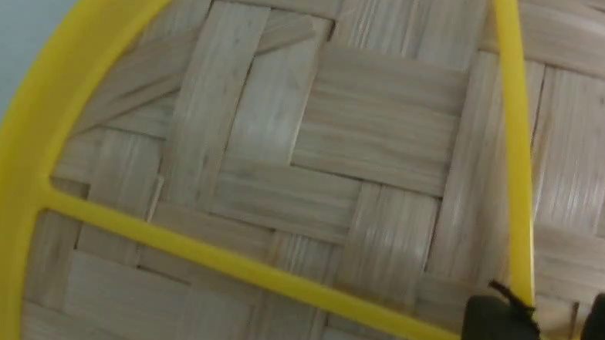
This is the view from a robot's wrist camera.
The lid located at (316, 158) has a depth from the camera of 14.4 cm.
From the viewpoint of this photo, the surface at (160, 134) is 15.0 cm away.
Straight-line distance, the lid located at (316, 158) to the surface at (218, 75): 2.8 cm.
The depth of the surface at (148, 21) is 15.7 cm.
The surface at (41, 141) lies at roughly 15.4 cm from the camera.
